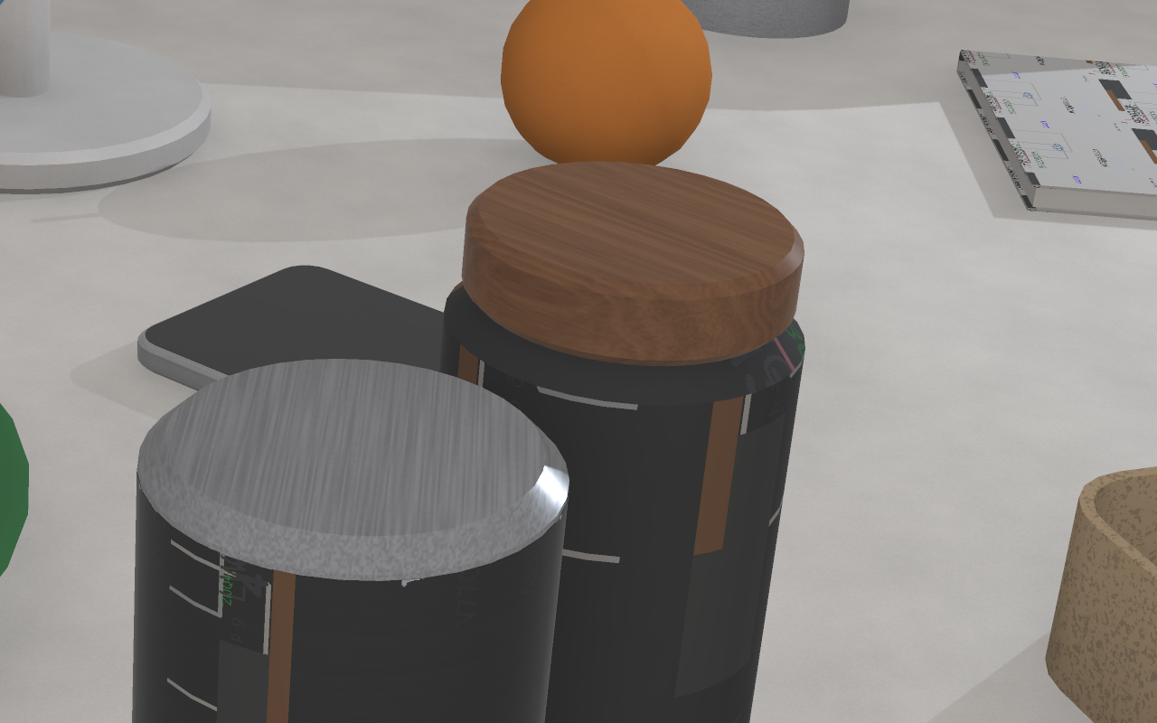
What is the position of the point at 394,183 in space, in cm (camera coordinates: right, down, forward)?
(-6.1, -5.9, 79.9)

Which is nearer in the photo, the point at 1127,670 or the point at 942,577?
the point at 1127,670

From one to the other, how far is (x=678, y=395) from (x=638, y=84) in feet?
1.295

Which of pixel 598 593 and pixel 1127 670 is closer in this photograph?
pixel 598 593

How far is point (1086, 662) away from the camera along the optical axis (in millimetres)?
544

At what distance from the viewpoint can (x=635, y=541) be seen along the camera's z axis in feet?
1.354

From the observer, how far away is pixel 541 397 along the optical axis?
40.4 centimetres

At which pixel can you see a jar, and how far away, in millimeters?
[644,417], 402 millimeters

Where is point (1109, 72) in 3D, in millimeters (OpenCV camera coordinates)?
(209, -114, 952)

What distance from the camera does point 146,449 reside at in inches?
14.46

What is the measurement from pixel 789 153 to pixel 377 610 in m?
0.538

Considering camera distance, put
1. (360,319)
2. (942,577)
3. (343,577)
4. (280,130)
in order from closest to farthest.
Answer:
(343,577)
(942,577)
(360,319)
(280,130)

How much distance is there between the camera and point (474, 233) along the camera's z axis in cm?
41.3

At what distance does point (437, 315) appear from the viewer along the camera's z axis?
688 millimetres

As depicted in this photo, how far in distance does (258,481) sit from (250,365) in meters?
0.296

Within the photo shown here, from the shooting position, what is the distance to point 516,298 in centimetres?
40.4

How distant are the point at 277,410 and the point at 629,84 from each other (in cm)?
42.4

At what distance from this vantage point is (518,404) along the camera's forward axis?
40.7 centimetres
